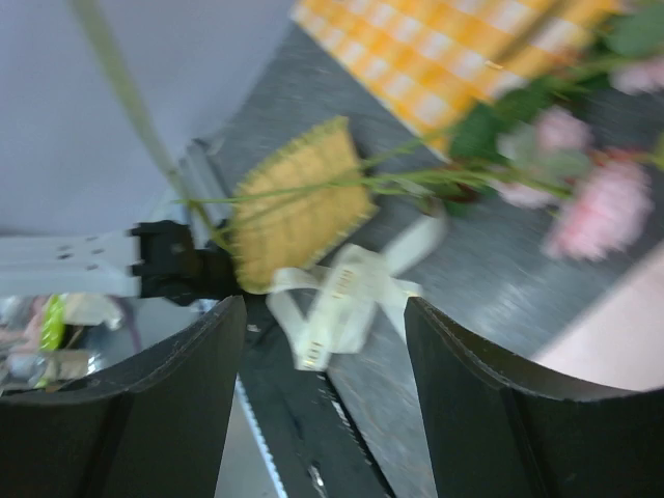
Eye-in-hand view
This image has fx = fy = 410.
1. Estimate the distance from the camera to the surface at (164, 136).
I'd estimate 706 mm.
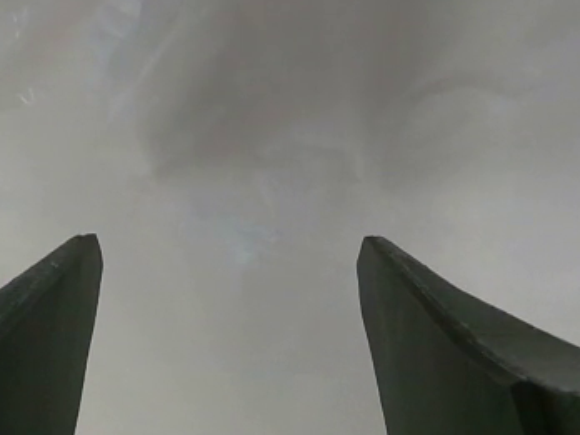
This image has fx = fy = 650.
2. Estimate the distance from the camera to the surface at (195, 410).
I'd estimate 222 mm.
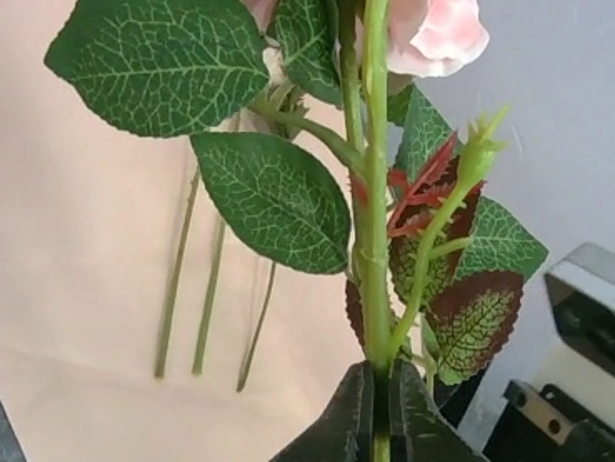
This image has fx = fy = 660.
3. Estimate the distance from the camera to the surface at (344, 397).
I'd estimate 118 mm.
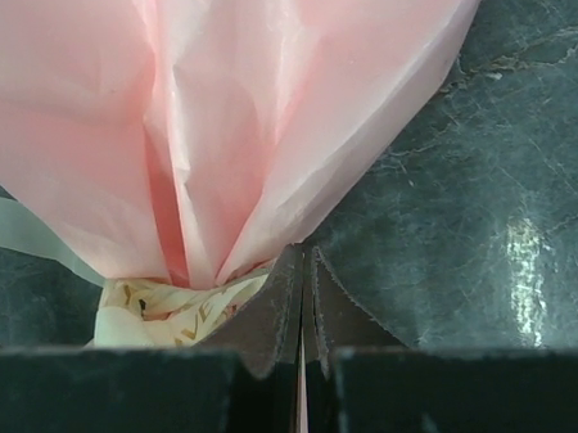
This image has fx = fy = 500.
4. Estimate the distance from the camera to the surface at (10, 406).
I'd estimate 34 mm.
